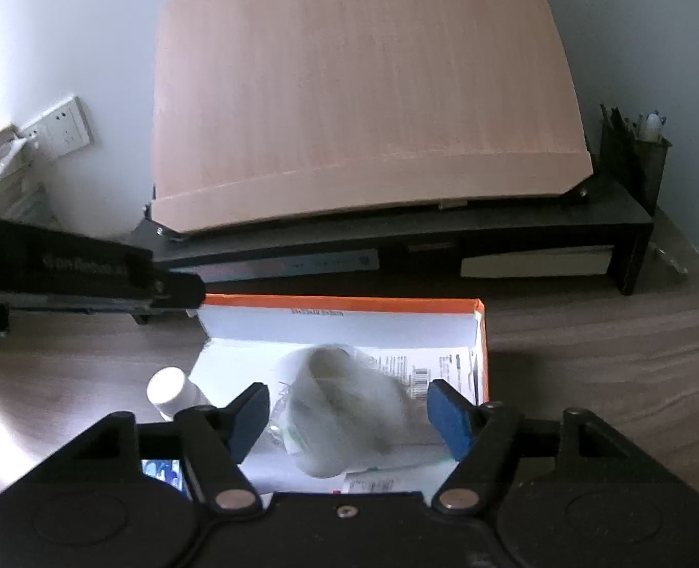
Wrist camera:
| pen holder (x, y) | <635, 158> |
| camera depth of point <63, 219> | 56.1 centimetres |
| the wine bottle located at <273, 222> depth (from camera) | Not in frame |
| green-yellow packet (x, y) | Green-yellow packet not found |
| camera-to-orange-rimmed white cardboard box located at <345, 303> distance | 27.0 centimetres |
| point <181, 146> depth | 32.4 centimetres |
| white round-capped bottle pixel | <168, 389> |
